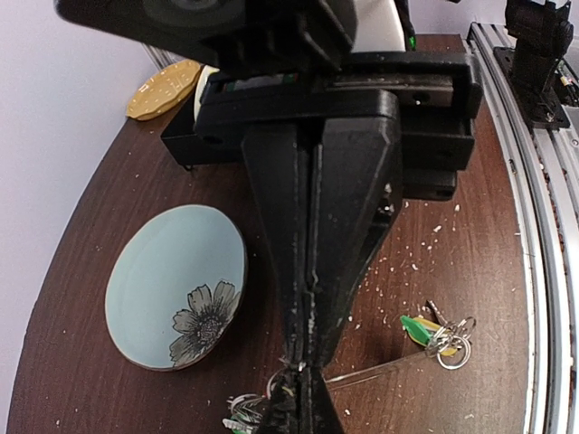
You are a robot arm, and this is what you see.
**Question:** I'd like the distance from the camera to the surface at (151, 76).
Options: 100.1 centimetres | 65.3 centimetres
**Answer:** 65.3 centimetres

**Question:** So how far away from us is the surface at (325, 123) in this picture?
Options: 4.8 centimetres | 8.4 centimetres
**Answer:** 8.4 centimetres

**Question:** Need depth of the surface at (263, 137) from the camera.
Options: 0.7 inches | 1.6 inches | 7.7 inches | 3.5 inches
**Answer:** 3.5 inches

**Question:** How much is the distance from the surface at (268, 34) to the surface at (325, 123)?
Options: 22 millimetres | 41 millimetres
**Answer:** 41 millimetres

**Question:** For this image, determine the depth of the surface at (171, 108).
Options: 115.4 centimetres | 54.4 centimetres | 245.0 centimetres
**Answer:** 54.4 centimetres

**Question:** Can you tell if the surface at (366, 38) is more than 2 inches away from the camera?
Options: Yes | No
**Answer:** Yes

